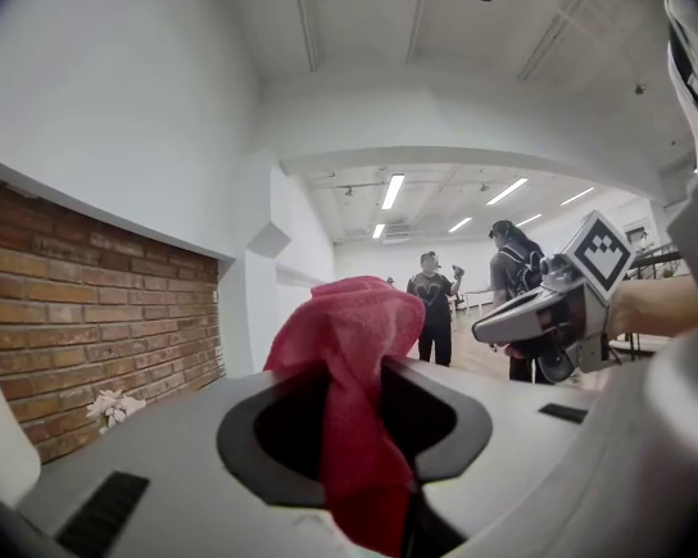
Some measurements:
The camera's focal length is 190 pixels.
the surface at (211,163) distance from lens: 727 mm
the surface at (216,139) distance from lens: 734 mm
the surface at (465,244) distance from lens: 4803 mm
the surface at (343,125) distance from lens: 1140 mm
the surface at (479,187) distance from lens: 3217 mm
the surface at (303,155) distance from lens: 1147 mm
